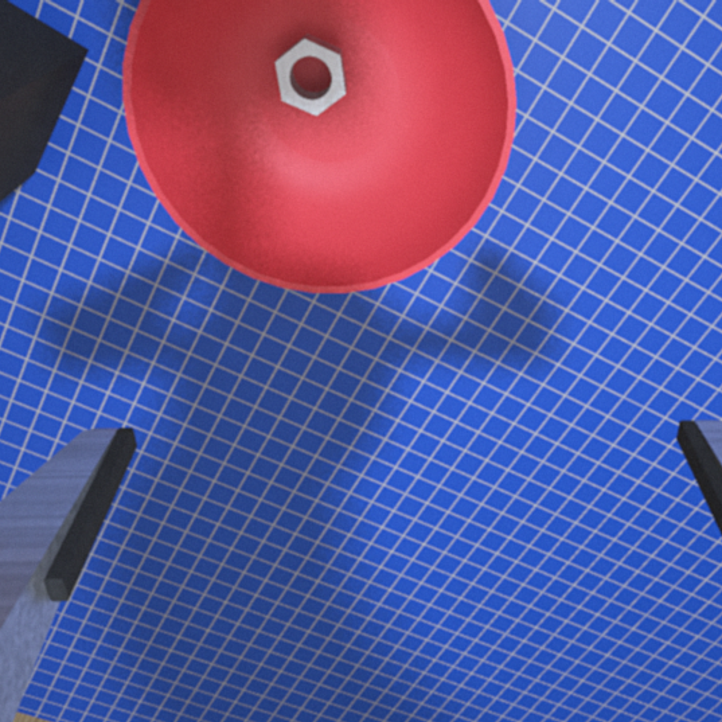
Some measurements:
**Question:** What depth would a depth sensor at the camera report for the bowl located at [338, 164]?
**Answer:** Roughly 35.7 cm.

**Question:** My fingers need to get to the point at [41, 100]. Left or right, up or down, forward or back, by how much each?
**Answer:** Left 13.4 cm, up 0.4 cm and forward 20.4 cm.

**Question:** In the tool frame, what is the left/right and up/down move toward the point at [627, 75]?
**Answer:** Right 9.4 cm and up 0.2 cm.

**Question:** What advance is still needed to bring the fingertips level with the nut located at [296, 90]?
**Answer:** Roughly 23.1 cm.

